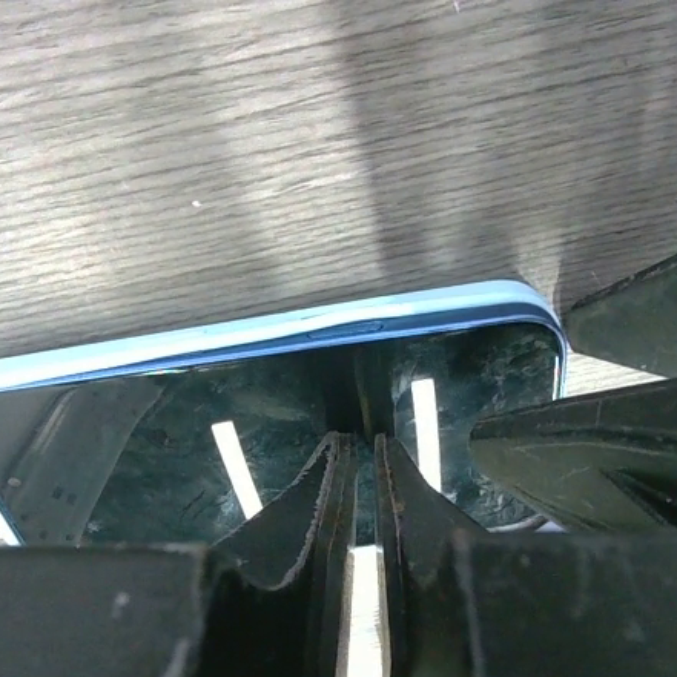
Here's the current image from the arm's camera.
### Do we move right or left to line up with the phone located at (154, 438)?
left

